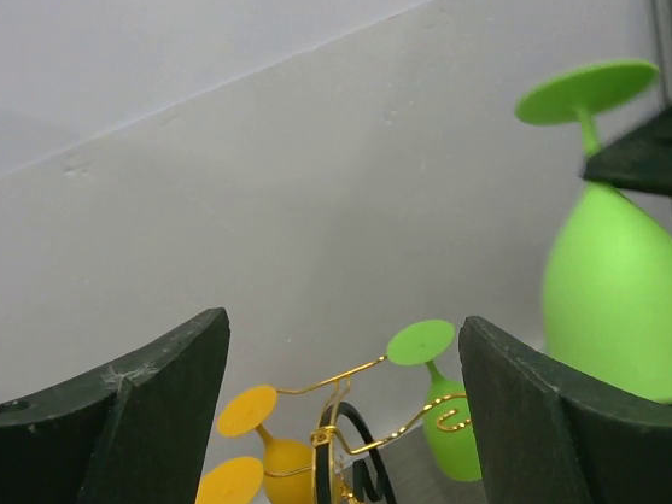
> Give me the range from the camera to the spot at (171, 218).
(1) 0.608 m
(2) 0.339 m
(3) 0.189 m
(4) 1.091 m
1
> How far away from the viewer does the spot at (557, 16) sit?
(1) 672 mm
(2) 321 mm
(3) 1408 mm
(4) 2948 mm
1
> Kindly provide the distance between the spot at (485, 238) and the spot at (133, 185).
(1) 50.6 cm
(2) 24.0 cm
1
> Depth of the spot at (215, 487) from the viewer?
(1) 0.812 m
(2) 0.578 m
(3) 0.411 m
3
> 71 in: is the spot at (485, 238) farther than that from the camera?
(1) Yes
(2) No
2
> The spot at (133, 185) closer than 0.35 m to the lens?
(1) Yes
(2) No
2
